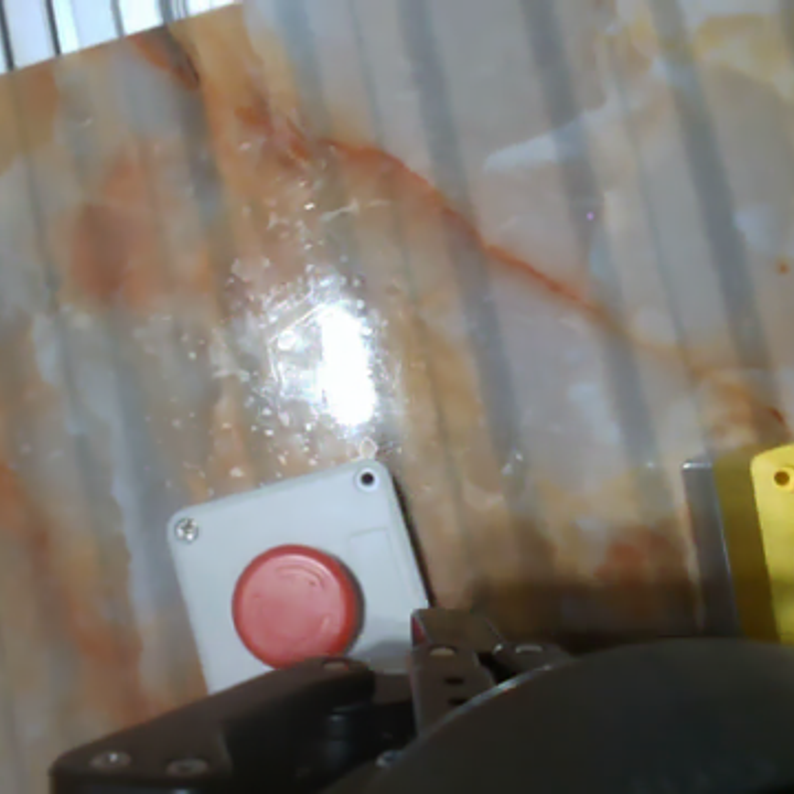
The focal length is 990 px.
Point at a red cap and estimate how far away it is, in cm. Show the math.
Pixel: (296, 607)
Opposite edges: (235, 616), (358, 589)
Size in pixels = sqrt((358 - 235)**2 + (616 - 589)**2) = 126 px
Actual size ~ 3.5 cm
Distance from the camera = focal length * actual size / size in pixels = 990 * 3.5 / 126 = 27.5 cm
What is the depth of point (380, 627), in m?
0.299
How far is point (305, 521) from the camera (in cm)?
30.4
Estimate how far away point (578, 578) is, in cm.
36.1
